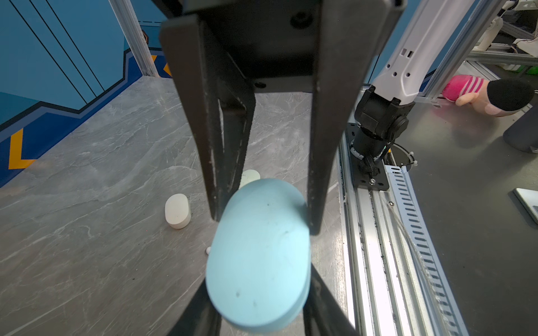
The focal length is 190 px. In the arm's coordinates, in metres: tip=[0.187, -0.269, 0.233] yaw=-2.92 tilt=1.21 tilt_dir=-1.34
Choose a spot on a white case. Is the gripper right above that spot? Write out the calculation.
White case: at (177, 210)
Spot straight below the gripper: (260, 273)
Gap right in the image ≈ -0.150 m
Gap up in the image ≈ 0.147 m
Image right, in the arm's axes = (cos(yaw), sin(yaw)) = (cos(-2.92), sin(-2.92)) = (-0.976, -0.220)
Image up, in the arm's axes = (-sin(yaw), cos(yaw)) = (0.220, -0.976)
Move = gap right · image right + gap up · image up = -0.150 · (-0.976, -0.220) + 0.147 · (0.220, -0.976) = (0.179, -0.110) m
Goal = tip + move = (0.187, -0.269) + (0.179, -0.110) = (0.366, -0.379) m
Distance to move = √(0.179² + (-0.110)²) = 0.210 m
Lined up (within 0.02 m)? 0.210 ≥ 0.02, so no
